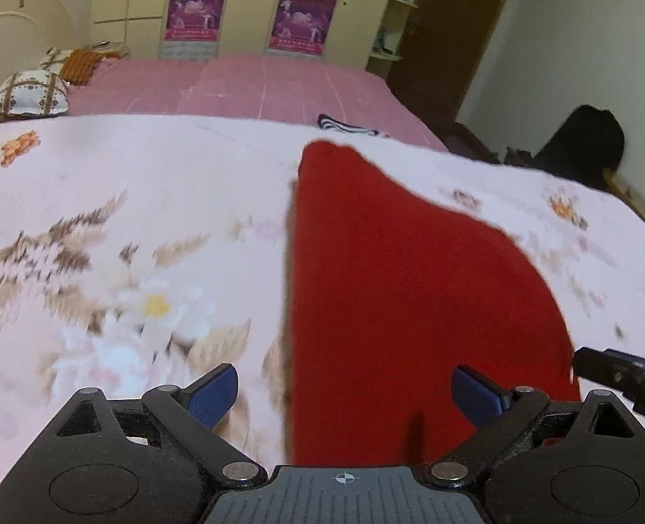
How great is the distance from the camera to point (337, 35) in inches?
84.33

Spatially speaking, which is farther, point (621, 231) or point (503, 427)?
point (621, 231)

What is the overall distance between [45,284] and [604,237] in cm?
73.0

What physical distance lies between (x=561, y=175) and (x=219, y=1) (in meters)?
2.52

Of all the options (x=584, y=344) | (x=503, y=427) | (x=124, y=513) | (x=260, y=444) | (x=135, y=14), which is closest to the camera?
(x=124, y=513)

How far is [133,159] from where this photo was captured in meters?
0.35

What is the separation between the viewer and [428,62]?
2.73m

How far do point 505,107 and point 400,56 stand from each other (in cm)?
101.4

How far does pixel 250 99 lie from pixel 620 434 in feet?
4.22

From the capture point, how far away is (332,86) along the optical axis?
144.0 cm

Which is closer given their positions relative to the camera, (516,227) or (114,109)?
(516,227)

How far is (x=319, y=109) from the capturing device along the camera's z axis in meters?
1.18

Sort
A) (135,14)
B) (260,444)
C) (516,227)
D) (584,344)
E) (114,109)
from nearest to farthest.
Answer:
(260,444), (584,344), (516,227), (114,109), (135,14)

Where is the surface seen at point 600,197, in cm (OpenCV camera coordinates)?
(56.8, -14.6, 56.0)

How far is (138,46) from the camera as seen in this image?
1.91m

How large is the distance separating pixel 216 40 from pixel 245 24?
0.741ft

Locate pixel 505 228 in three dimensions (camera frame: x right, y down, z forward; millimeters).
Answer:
(228, -45, 401)

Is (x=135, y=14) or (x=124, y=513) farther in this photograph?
(x=135, y=14)

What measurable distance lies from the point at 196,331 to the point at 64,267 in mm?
129

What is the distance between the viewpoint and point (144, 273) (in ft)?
0.80

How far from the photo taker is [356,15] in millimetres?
2041

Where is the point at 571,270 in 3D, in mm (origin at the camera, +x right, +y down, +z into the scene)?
(317, 6, 373)

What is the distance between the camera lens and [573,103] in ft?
6.24
